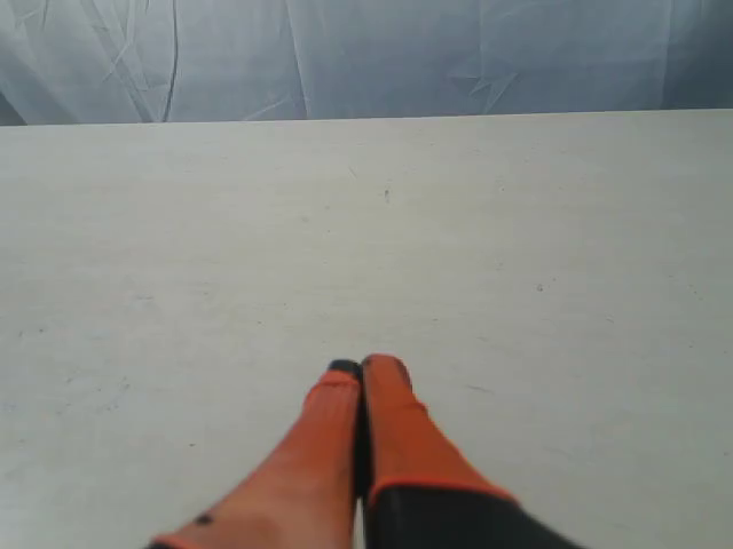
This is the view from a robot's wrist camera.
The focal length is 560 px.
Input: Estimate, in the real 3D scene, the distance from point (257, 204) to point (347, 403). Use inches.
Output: ~17.9 in.
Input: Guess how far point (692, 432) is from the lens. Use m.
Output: ~0.295 m.
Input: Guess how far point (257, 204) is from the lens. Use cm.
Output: ~53.3 cm.
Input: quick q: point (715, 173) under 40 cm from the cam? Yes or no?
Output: No.
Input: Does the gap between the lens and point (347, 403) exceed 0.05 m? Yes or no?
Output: Yes.
